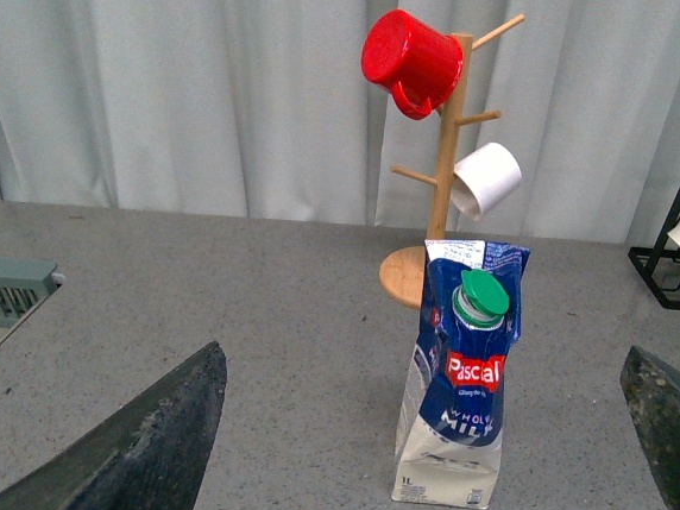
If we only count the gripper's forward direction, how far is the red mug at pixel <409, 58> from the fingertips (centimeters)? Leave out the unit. 36.6
